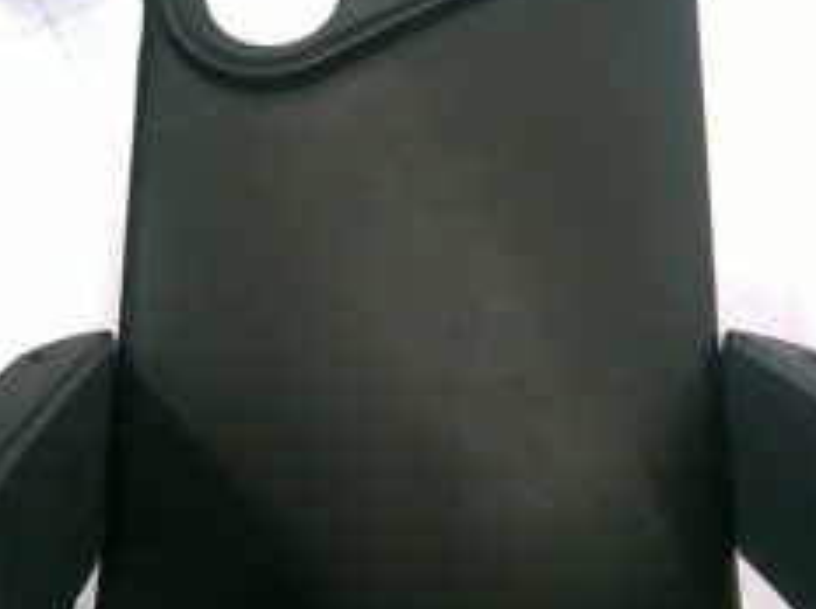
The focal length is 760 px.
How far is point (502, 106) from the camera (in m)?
0.088
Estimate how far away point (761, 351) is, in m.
0.083
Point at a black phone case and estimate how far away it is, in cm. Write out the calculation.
Pixel: (418, 568)
Edges: (124, 339), (716, 339)
Size in pixels = 716 - 124 = 592 px
Real size ≈ 6.7 cm
Distance = focal length * real size / size in pixels = 760 * 6.7 / 592 = 8.6 cm
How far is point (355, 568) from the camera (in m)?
0.081
